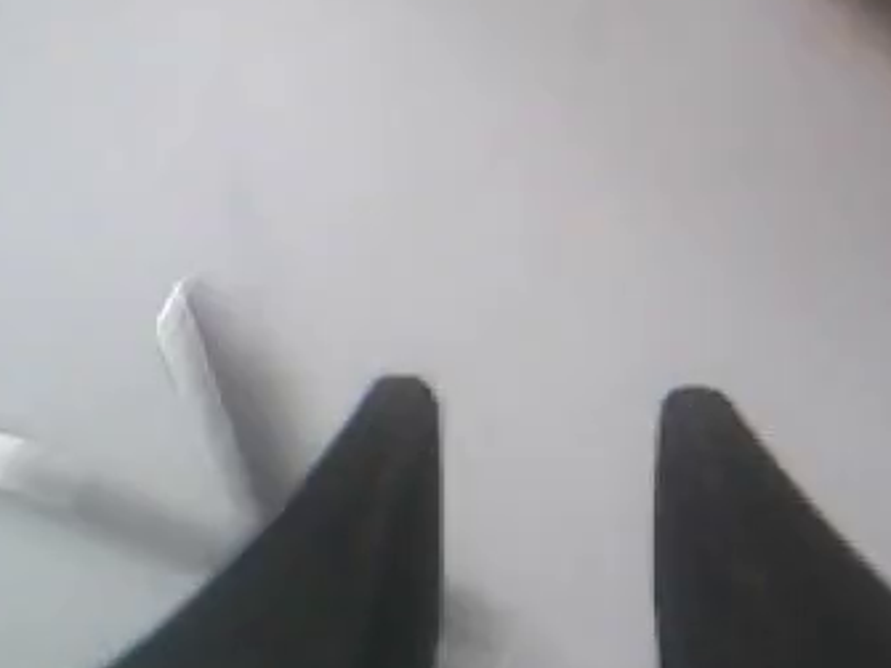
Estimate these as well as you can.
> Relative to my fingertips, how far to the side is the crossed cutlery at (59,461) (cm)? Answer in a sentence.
The horizontal offset in the image from the tool tip to the crossed cutlery at (59,461) is 10.2 cm to the left.
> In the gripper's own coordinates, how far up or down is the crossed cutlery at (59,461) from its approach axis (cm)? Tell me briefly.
Go 8.0 cm down.
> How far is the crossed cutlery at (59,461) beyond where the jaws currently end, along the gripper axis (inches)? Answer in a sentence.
Moving straight along its axis, the tool tip reaches the level of the crossed cutlery at (59,461) after 5.5 in.
